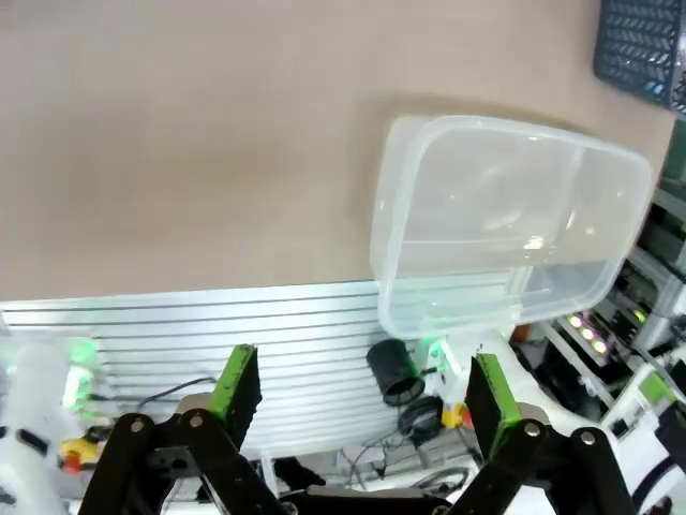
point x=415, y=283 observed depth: 45.9 cm
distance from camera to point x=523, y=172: 41.9 cm
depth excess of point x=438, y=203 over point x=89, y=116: 14.1 cm
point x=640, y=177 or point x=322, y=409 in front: point x=640, y=177
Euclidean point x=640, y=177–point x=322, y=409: 71.3 cm
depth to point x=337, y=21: 28.9 cm
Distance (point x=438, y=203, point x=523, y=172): 11.8 cm
